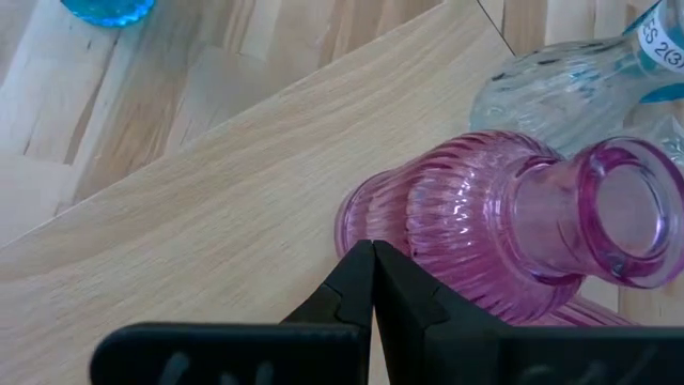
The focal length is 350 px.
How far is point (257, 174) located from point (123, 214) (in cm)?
6.3

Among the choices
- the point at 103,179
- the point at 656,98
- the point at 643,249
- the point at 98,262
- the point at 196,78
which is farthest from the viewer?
the point at 656,98

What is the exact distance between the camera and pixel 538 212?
0.306 ft

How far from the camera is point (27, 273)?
0.15 meters

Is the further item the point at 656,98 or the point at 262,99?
the point at 656,98

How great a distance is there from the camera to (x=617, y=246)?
82mm

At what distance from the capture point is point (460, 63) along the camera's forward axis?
21.7cm

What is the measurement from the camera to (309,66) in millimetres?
240

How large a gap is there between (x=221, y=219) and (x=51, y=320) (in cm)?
8.0

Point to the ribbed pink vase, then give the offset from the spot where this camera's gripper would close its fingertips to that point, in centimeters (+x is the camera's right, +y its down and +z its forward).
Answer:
[502,219], offset (3.6, -1.2, -0.9)

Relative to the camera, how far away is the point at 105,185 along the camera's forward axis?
19.8 centimetres

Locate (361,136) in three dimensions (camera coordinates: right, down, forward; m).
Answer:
(0.010, -0.033, 0.193)

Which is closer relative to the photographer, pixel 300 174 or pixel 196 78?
pixel 300 174

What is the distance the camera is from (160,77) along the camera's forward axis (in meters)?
0.21

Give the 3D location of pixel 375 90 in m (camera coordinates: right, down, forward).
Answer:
(0.018, -0.061, 0.200)

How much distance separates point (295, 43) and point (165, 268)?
169 mm

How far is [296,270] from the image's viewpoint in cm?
17.4

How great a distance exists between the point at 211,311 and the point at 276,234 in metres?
0.05
